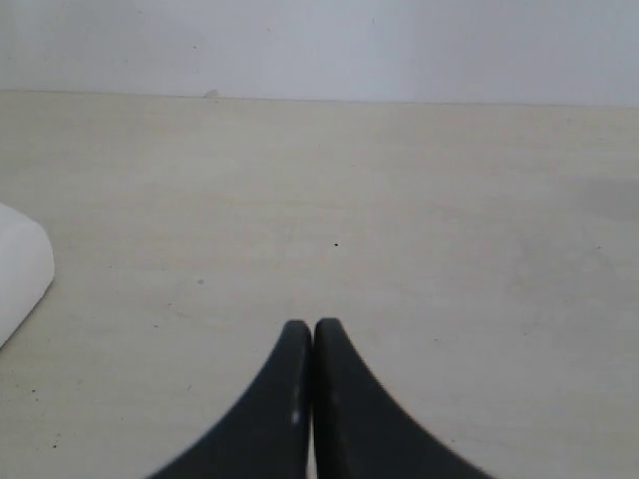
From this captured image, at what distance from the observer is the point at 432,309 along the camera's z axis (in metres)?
0.379

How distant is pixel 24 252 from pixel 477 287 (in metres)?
0.333

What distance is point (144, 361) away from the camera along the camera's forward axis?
0.344 m

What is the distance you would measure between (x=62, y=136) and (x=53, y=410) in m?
0.415

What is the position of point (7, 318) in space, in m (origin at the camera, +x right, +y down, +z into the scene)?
(-0.212, 0.053, 0.351)

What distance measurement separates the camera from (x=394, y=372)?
0.334 metres

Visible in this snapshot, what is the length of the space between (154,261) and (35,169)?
0.236m

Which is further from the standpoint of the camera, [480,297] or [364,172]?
[364,172]

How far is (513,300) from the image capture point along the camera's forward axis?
0.386 metres

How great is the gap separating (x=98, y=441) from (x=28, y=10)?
0.623m

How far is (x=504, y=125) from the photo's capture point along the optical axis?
24.88 inches

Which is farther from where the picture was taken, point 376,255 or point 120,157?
point 120,157

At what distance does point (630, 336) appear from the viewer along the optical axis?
35.8 cm

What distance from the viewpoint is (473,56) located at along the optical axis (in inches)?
25.00

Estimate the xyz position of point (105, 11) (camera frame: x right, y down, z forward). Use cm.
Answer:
(-28.1, -29.9, 66.1)

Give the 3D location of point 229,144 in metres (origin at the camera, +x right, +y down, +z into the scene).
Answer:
(-0.107, -0.114, 0.603)

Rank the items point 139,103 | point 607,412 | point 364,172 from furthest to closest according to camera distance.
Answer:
point 139,103, point 364,172, point 607,412

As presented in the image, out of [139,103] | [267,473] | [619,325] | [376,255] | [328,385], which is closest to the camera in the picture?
[267,473]

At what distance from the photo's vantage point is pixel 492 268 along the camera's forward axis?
1.363 ft

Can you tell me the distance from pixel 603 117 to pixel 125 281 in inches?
23.44

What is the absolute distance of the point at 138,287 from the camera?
403 millimetres

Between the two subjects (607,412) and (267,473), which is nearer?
(267,473)

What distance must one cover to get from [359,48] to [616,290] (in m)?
0.418
